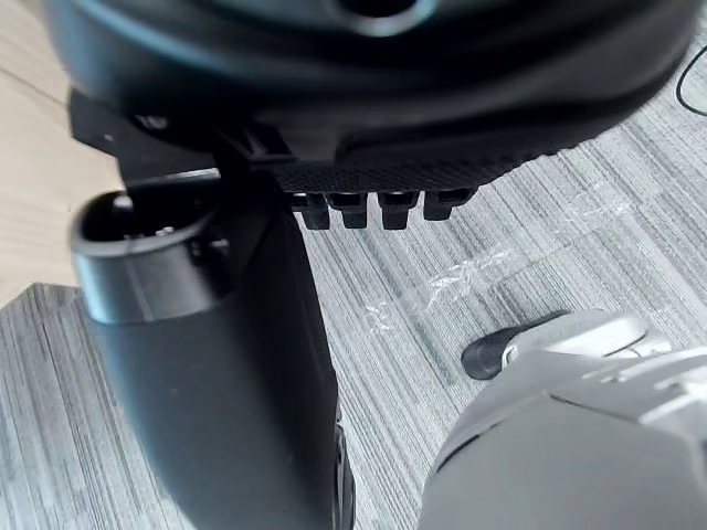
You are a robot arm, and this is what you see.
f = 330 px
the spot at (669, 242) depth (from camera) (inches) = 19.7
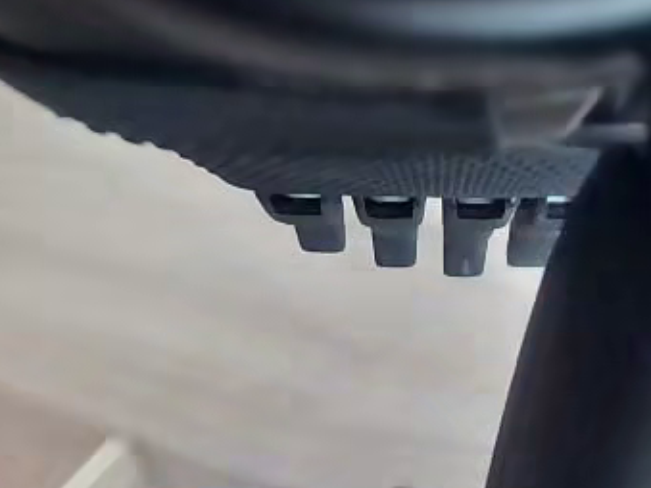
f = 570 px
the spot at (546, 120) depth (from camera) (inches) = 1.9
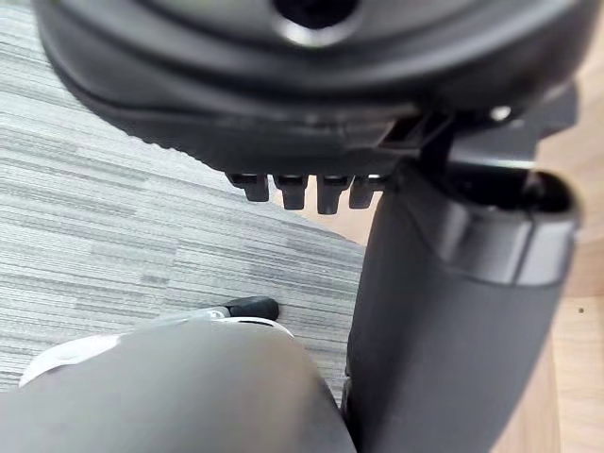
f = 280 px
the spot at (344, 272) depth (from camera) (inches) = 26.6
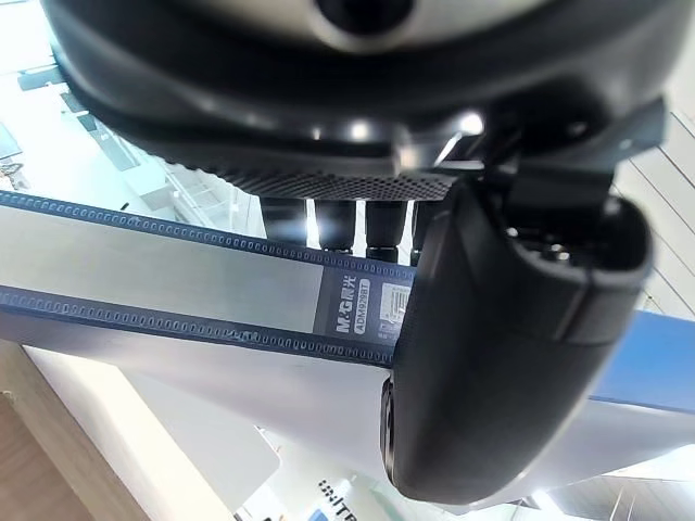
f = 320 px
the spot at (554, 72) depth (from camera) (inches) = 1.5
